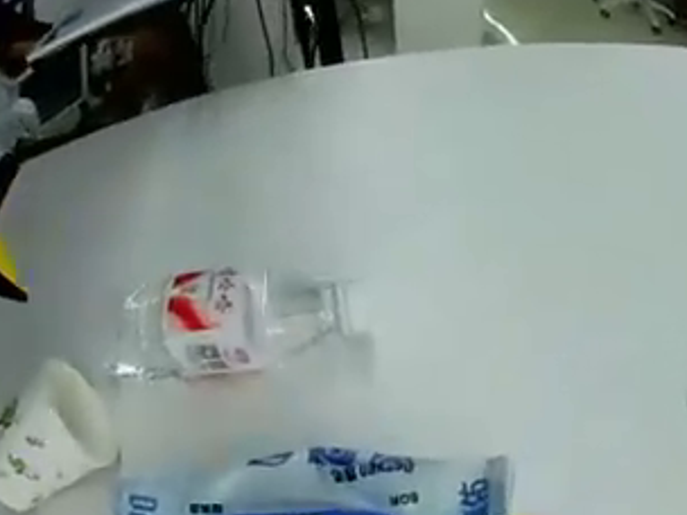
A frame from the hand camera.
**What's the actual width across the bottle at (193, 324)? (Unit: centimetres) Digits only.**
6

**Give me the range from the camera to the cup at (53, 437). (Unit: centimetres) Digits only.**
19

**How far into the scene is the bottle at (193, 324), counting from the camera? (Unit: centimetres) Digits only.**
24

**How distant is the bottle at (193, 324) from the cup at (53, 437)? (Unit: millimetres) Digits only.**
103

